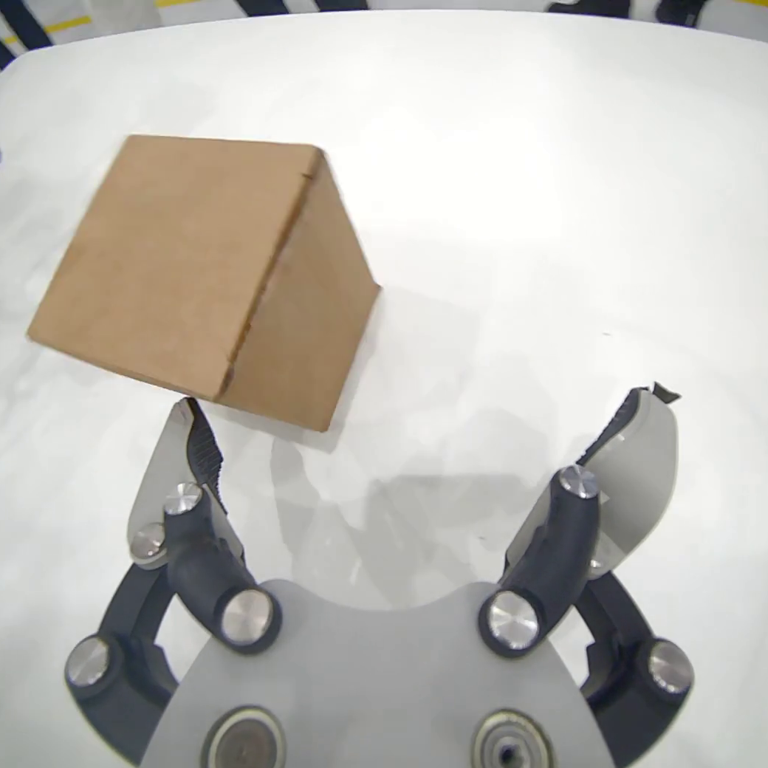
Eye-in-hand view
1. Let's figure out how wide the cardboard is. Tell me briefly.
78 mm, roughly.
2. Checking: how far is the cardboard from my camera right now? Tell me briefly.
100 mm from the camera.
